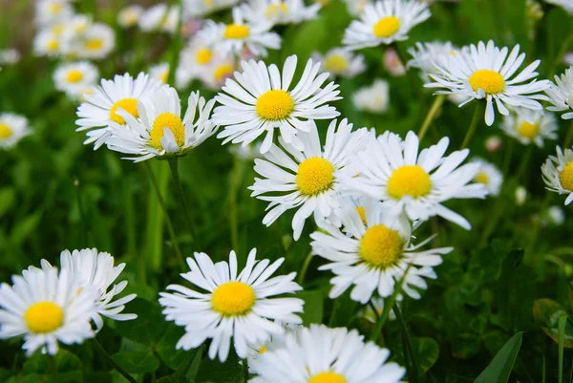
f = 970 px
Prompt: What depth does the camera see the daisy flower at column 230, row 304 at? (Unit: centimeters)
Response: Roughly 15.7 cm.

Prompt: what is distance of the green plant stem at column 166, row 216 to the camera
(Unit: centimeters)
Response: Roughly 19.9 cm.

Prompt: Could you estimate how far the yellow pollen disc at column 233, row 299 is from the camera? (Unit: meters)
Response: Roughly 0.158 m.

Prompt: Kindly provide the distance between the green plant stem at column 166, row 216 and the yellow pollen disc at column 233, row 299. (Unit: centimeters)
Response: Roughly 4.6 cm.

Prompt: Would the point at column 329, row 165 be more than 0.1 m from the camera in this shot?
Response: Yes.

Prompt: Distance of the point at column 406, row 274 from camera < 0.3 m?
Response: Yes.

